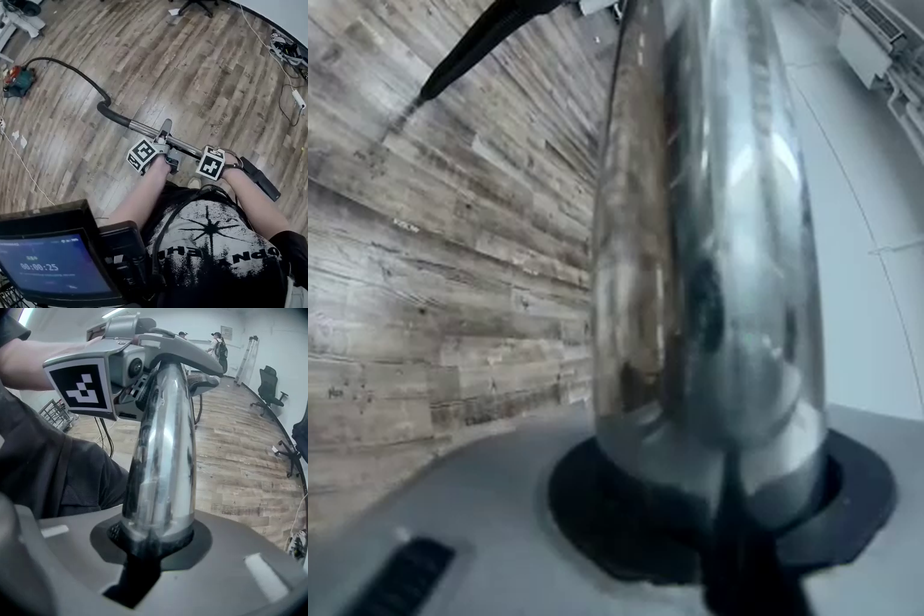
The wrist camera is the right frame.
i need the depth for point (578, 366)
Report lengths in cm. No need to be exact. 141 cm
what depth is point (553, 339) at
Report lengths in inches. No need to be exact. 51 in
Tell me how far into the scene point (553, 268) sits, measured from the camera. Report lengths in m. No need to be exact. 1.38 m
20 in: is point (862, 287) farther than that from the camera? Yes
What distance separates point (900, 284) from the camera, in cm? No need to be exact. 137 cm
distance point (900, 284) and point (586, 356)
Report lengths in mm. 2437 mm
